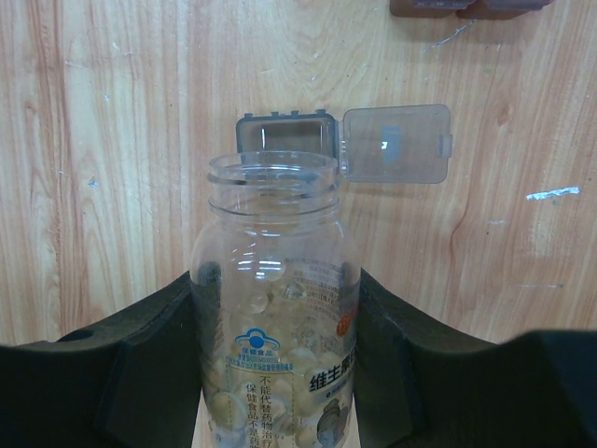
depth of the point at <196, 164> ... 162 mm.
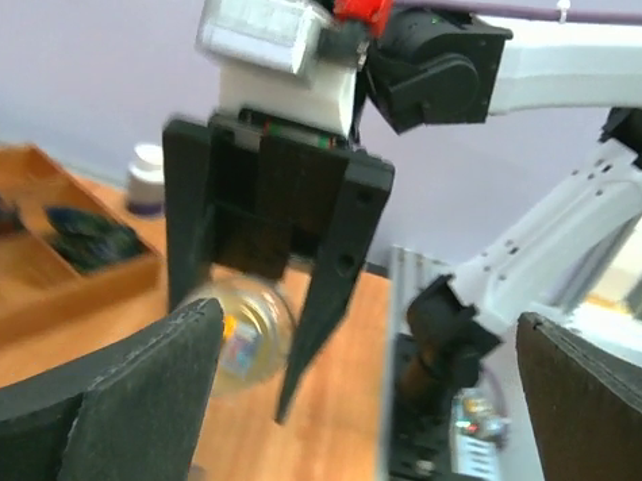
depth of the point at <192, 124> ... 225 mm.
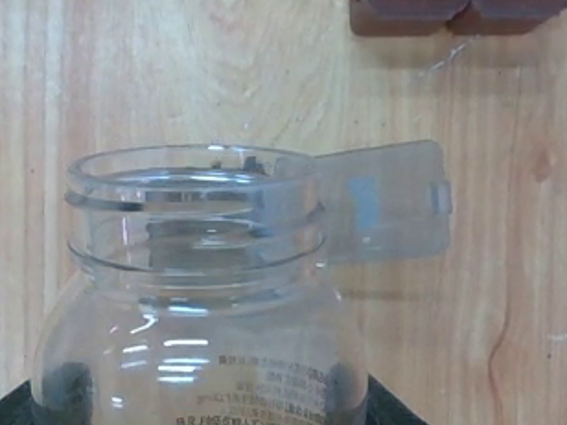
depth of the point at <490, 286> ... 214 mm.
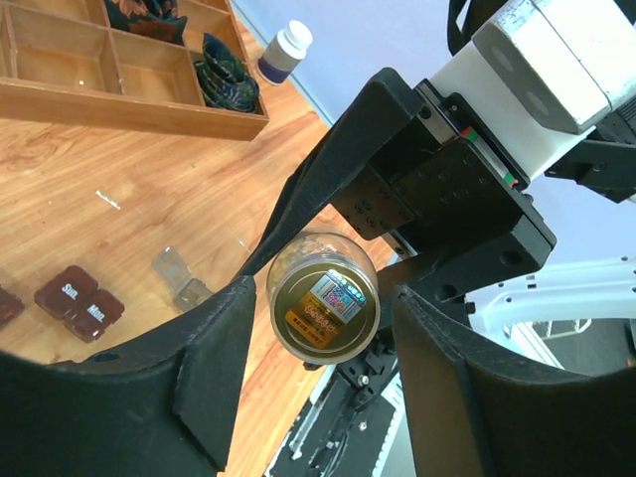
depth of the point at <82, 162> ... 375 mm.
